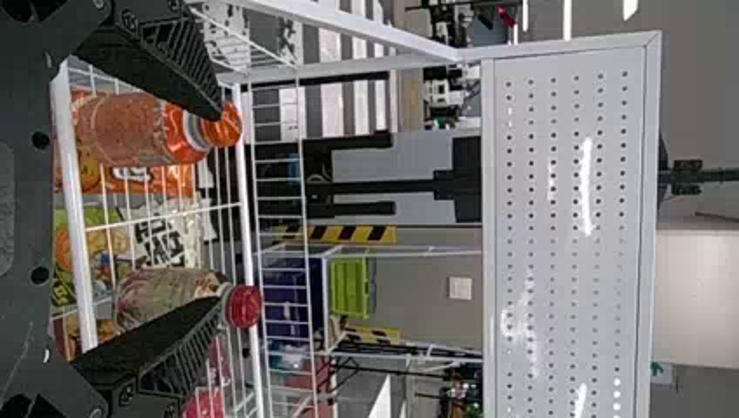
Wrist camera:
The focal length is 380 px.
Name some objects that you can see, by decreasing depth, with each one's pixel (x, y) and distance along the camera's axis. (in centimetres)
green plastic crate: [351, 286], 195.7 cm
orange snack bag: [173, 180], 53.7 cm
white perforated metal panel: [567, 171], 44.1 cm
bottle with red cap: [143, 295], 32.2 cm
bottle with orange cap: [135, 129], 29.4 cm

